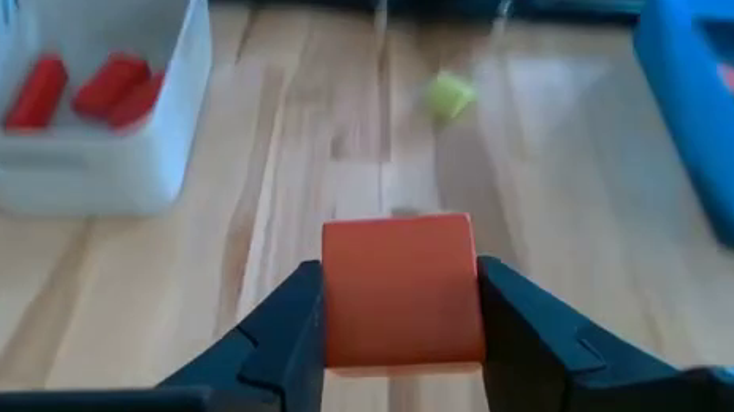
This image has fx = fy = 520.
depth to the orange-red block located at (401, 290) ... 103 mm
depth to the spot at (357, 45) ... 448 mm
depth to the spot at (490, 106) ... 413 mm
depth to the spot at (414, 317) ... 101 mm
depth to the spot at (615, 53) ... 464 mm
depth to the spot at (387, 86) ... 420 mm
